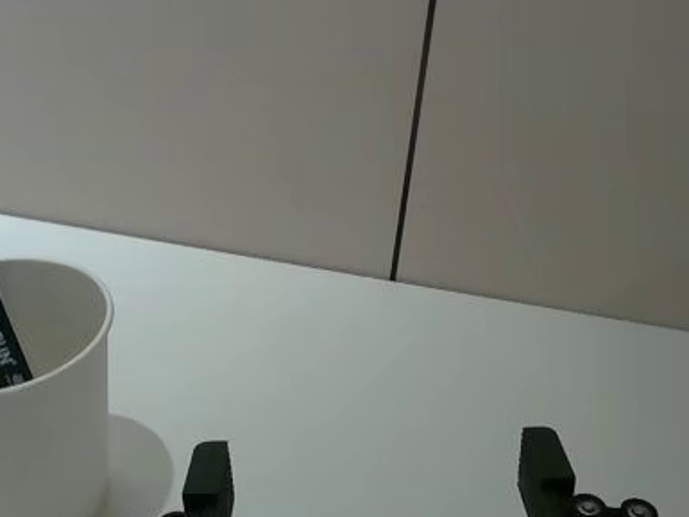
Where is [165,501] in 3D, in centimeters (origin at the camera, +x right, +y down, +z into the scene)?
(-9.0, 12.3, 35.8)

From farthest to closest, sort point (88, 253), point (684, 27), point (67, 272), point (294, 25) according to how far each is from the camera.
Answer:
point (88, 253) → point (294, 25) → point (684, 27) → point (67, 272)

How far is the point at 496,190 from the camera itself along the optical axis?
47.8cm

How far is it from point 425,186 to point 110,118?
227mm

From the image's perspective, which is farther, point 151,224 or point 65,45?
point 151,224

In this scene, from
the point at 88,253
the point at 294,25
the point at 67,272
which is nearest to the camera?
the point at 67,272

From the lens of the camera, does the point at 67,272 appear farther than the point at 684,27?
No

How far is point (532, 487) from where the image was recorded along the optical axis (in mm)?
164

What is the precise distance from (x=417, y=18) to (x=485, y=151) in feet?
0.320

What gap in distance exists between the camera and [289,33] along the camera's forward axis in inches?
17.47

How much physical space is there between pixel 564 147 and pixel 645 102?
55mm

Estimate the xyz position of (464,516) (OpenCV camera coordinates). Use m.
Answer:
(0.063, 0.136, 0.371)

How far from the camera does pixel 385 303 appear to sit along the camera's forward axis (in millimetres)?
514

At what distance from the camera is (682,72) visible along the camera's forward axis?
1.357ft

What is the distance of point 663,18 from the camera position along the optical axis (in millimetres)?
399

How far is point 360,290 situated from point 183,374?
0.149m

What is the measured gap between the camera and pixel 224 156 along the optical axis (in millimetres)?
501

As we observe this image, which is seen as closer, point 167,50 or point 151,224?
point 167,50

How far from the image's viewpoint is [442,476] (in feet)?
1.283

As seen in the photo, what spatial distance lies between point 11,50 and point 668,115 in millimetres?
434

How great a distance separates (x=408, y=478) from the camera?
38.8 cm

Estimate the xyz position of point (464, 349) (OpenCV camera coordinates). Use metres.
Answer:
(0.082, 0.062, 0.479)
